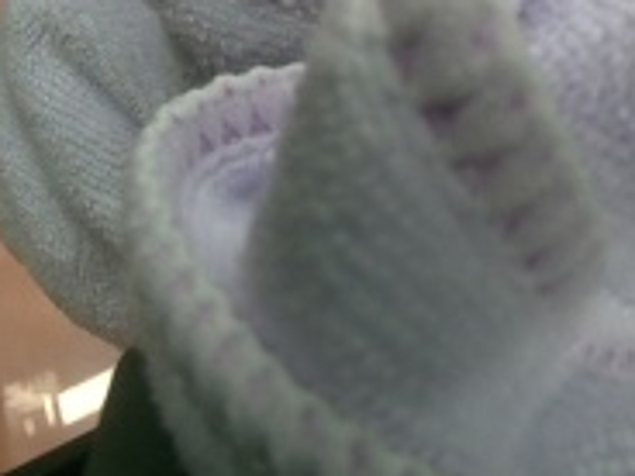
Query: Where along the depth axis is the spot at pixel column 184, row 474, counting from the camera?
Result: 6.7 cm.
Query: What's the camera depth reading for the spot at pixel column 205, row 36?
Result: 8.7 cm.
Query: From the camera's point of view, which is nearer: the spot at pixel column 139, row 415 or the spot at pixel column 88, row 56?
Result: The spot at pixel column 139, row 415.
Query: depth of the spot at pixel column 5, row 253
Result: 21.9 cm.
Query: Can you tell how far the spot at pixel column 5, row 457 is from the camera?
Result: 20.3 cm.
